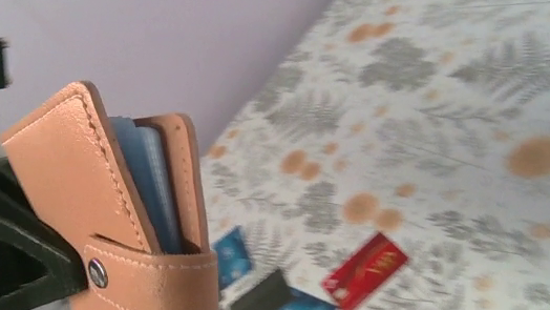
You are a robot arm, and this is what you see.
Imagine someone sliding the card holder at <147, 304> over to the red VIP card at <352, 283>. Right or left, in the image?
right
Is the red VIP card narrow enough to grasp if the fingers open to 20 millimeters?
no
In comparison to the card holder at <147, 304>, how is the red VIP card placed relative to the camera: closer or farther?
farther
